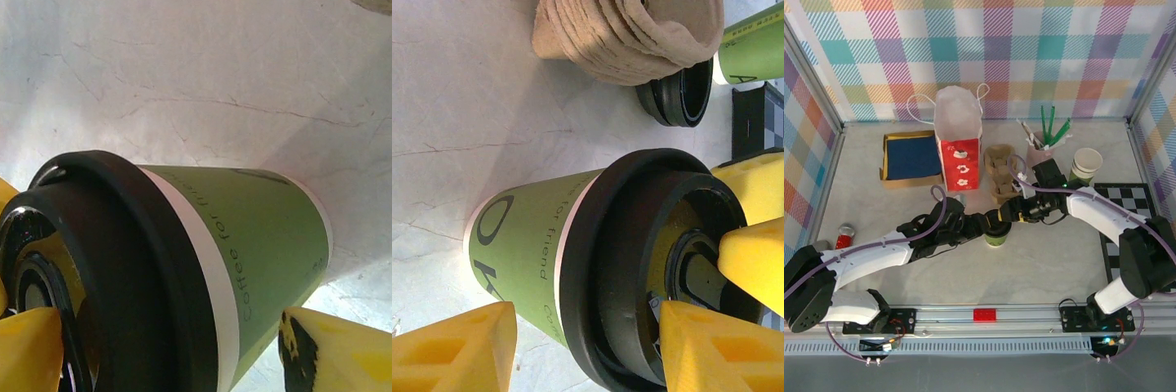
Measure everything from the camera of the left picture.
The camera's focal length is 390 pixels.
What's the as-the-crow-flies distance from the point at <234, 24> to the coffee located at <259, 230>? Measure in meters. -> 0.120
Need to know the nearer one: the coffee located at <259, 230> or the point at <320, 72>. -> coffee located at <259, 230>
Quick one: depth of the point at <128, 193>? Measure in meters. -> 0.094
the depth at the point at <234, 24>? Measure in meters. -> 0.193
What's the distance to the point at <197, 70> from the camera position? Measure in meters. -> 0.211
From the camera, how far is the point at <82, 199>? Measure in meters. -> 0.095
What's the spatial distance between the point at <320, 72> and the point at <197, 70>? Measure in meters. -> 0.069
